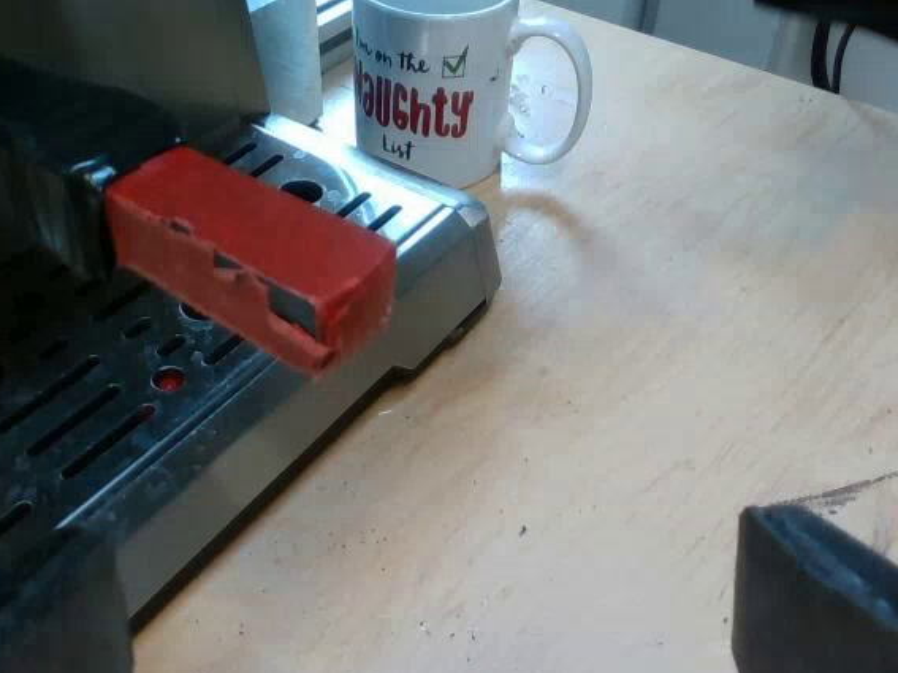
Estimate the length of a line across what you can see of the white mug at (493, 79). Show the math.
True size ≈ 11.6 cm
Edges: (355, 79), (591, 79)
Size in pixels = 591 - 355 = 236 px
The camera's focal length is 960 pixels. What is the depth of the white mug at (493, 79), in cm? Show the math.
Depth = focal length × true size / size in pixels = 960 × 11.6 / 236 = 47.2 cm
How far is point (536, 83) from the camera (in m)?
0.59
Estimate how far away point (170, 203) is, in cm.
15.4
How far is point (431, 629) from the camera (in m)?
0.32
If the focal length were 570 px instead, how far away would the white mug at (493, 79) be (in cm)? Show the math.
Depth = focal length × true size / size in pixels = 570 × 11.6 / 236 = 28.0 cm
